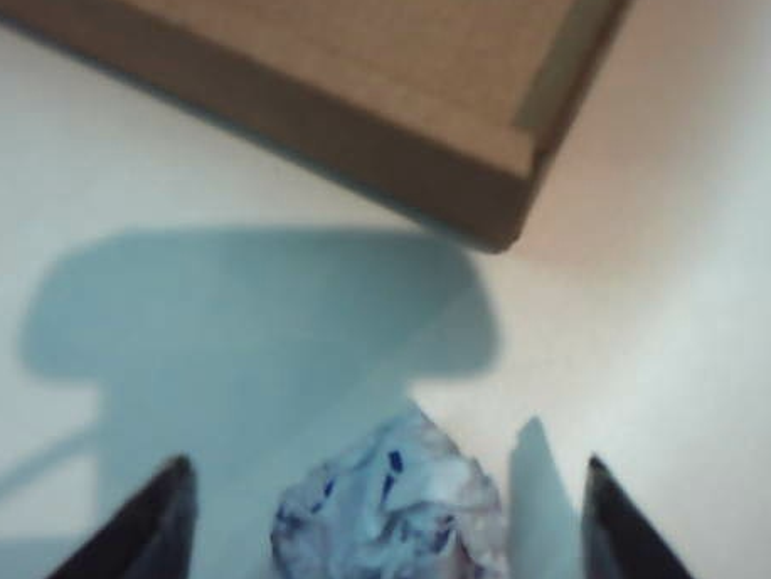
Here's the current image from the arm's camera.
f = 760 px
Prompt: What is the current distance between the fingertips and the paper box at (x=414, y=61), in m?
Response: 0.082 m

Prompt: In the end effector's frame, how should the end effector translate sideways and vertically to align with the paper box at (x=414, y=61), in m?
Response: Left: 0.001 m; up: 0.028 m

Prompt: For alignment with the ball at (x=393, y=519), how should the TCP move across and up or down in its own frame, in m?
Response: Left: 0.001 m; down: 0.020 m

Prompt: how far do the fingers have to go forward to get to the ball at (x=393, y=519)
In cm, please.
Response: 1.1 cm

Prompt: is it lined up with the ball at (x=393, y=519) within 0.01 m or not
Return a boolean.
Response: False

